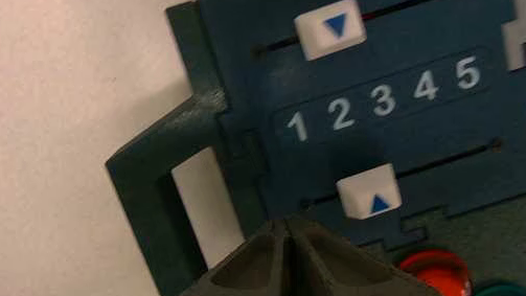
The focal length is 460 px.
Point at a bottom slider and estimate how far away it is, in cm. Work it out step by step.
Location: (368, 191)
Edge pixels: (341, 203), (397, 184)
Size in pixels = √((397 − 341)² + (203 − 184)²) = 59 px
Real size ≈ 1.9 cm
Distance = focal length × real size ÷ size in pixels = 460 × 1.9 ÷ 59 = 14.8 cm
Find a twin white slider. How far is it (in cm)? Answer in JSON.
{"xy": [329, 27], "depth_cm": 13.0}
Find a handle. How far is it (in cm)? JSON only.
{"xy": [151, 184], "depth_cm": 15.5}
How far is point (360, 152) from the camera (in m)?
0.156
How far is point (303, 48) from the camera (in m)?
0.145
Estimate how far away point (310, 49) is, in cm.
13.8
